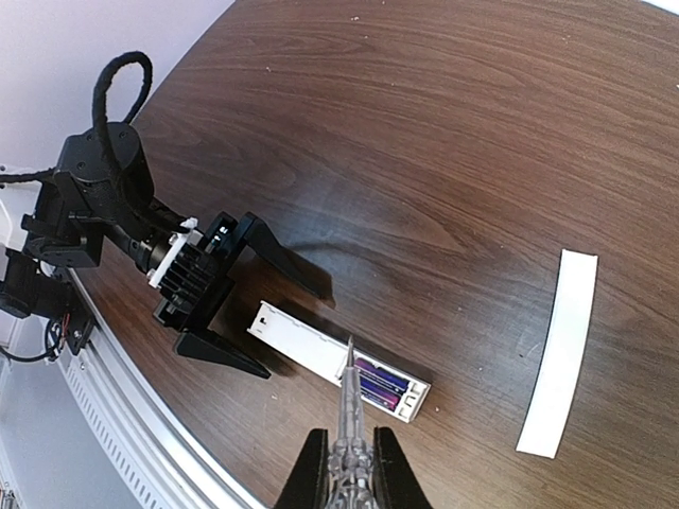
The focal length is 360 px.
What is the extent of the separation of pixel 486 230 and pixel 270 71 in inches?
14.18

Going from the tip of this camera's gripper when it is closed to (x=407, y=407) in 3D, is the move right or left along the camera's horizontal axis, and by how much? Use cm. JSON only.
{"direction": "right", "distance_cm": 4.1}

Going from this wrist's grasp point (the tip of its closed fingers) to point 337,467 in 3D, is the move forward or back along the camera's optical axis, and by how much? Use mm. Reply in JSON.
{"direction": "back", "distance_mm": 21}

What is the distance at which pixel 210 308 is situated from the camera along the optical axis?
277 mm

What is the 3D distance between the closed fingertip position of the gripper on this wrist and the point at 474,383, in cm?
17.2

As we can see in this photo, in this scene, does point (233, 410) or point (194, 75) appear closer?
point (233, 410)

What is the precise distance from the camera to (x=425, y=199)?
11.66 inches

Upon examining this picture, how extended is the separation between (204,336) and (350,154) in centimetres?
21.4

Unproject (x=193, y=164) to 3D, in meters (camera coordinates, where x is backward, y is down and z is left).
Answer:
(-0.429, -0.113, 0.195)

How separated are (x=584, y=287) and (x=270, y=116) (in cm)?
37.4

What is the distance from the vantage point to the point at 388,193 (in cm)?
31.1

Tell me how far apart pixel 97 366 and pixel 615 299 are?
56.7cm

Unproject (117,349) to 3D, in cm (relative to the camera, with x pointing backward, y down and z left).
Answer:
(-37.5, 12.1, 28.3)

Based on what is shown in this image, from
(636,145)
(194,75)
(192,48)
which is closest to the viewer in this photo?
(636,145)

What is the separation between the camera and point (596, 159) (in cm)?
25.1

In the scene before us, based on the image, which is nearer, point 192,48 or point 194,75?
point 194,75

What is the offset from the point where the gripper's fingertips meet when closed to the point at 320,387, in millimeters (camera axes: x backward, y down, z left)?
(-181, 53, 21)

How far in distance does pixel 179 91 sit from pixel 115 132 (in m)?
0.378

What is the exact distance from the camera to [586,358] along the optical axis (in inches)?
8.20

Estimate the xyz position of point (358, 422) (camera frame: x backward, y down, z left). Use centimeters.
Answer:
(-9.2, 4.7, -0.4)

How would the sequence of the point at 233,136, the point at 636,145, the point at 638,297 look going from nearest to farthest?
the point at 638,297, the point at 636,145, the point at 233,136

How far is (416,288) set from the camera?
273 mm

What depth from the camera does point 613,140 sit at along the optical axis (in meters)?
0.249

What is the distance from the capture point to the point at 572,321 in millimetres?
219

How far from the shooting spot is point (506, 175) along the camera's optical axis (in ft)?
0.910

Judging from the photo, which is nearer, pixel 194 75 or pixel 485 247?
pixel 485 247

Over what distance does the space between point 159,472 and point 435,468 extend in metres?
0.280
